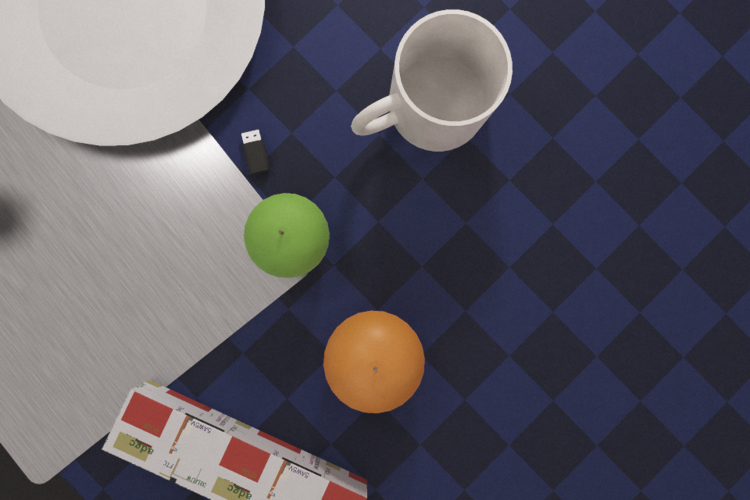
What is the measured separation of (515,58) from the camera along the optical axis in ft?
1.612

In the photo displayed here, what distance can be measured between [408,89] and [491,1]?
0.334 feet

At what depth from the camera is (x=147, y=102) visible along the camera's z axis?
471 mm

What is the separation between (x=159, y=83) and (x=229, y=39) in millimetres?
66

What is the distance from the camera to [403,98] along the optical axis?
0.405 metres

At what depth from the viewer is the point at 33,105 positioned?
1.509ft

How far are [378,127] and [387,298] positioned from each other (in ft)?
0.440

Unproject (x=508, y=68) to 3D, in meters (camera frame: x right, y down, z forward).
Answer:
(0.090, -0.123, 0.406)

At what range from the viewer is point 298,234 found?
1.386 ft

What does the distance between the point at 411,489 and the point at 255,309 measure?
188mm

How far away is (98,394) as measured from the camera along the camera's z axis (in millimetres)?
470

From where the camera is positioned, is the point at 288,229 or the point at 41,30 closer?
the point at 288,229

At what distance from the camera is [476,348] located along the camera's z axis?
1.576 feet

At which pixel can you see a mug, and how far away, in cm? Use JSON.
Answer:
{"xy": [443, 82], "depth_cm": 48.5}

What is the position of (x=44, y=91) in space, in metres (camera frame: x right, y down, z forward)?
(-0.256, -0.123, 0.466)

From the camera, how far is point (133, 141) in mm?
457

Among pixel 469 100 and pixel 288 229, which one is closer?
pixel 288 229
